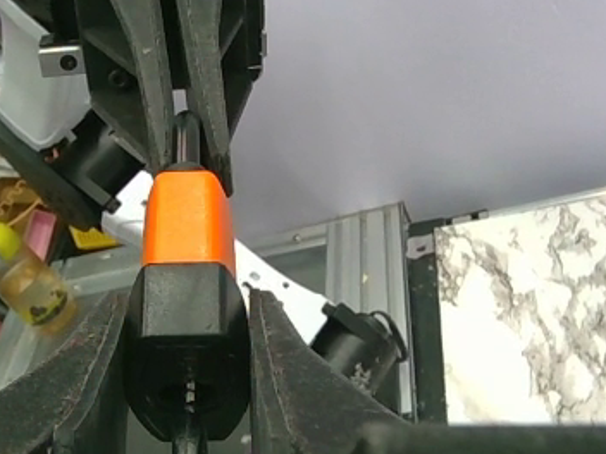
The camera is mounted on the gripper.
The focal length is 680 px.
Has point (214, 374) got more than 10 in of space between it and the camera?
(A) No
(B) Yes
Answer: A
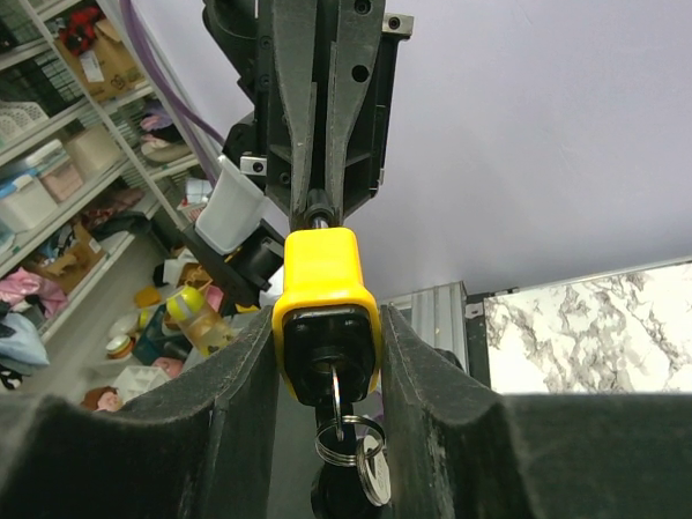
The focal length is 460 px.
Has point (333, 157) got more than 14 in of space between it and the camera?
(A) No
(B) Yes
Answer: A
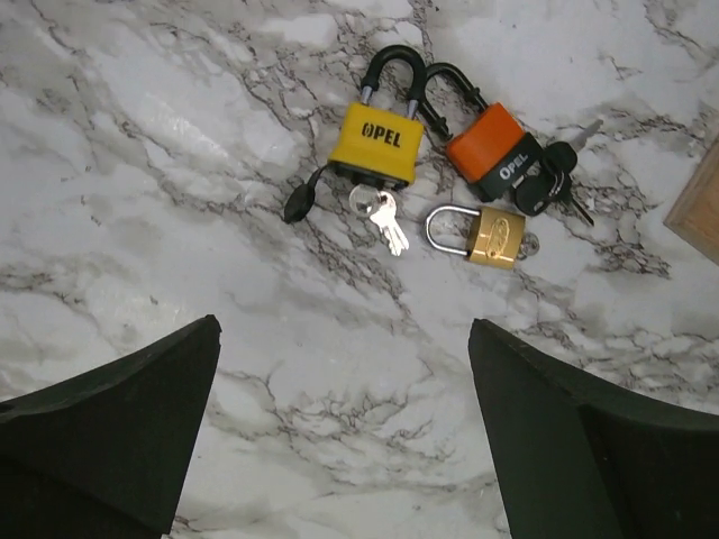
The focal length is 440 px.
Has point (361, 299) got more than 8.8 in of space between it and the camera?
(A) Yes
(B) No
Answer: A
